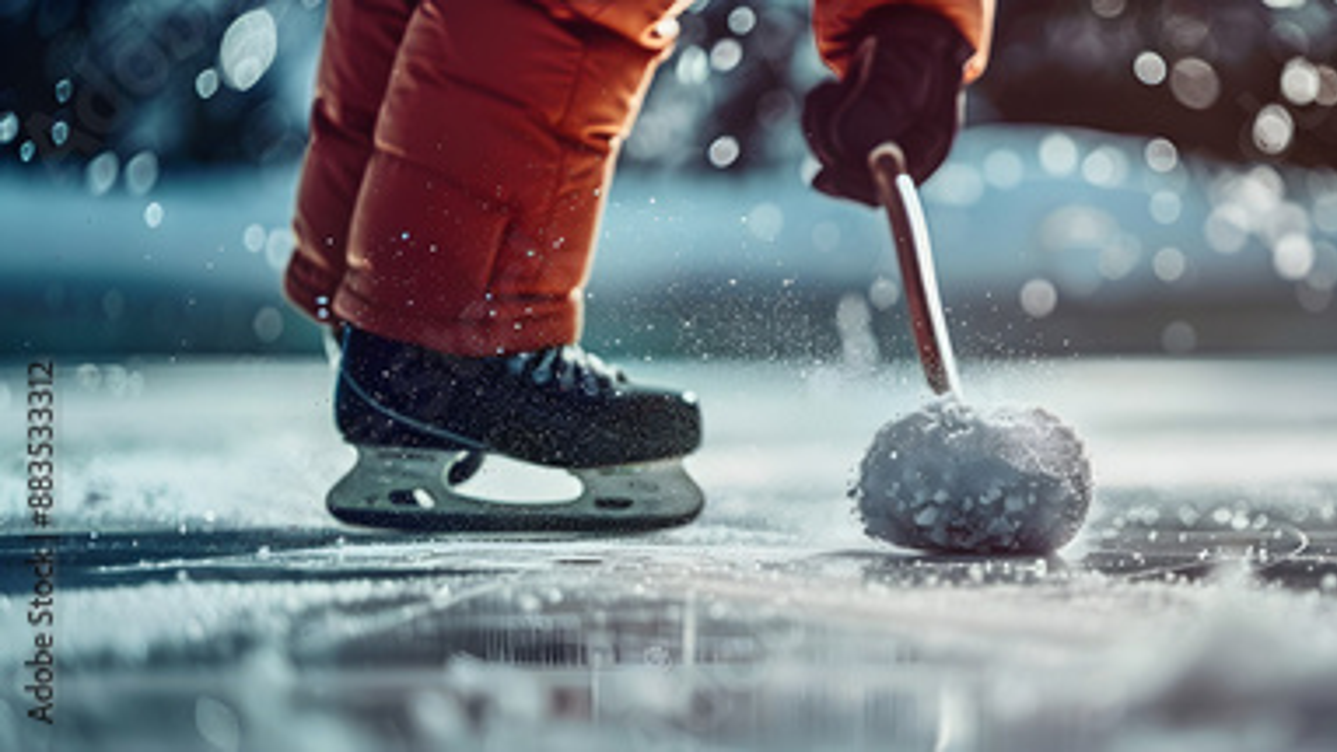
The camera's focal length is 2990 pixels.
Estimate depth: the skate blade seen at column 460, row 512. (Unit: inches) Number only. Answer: 92.4
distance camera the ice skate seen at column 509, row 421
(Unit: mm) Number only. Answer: 2347
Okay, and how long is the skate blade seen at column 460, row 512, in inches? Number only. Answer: 11.5
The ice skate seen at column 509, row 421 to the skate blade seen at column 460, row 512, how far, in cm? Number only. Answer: 8.1
